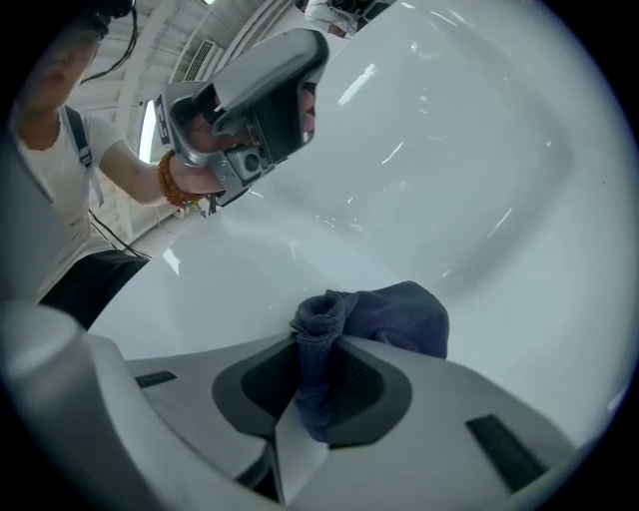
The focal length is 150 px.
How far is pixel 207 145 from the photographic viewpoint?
4.79 inches

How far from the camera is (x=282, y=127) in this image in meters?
0.127

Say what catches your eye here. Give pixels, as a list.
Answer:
- blue cloth [393,314]

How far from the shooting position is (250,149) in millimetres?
139

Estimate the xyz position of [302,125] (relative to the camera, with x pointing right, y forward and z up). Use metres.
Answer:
(-0.017, 0.126, 0.128)

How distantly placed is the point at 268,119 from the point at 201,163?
8.9 centimetres

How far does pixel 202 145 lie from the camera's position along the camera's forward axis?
0.389 ft

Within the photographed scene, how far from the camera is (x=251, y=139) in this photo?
0.453 feet

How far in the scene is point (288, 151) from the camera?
0.481 ft

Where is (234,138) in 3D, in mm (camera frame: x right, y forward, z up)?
(-94, 131, 126)

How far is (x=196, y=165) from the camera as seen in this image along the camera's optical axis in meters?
0.131

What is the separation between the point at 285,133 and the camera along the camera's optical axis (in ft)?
0.431
